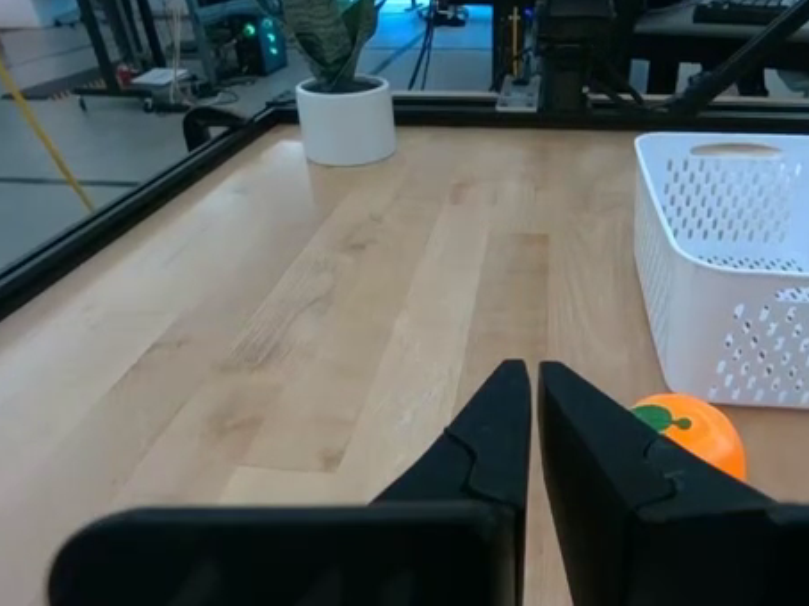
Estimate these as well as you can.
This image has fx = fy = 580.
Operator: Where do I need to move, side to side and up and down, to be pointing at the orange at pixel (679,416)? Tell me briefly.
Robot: 0.068 m right and 0.071 m down should do it.
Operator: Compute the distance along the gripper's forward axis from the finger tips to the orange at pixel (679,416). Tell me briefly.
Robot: Roughly 0.104 m ahead of the tips.
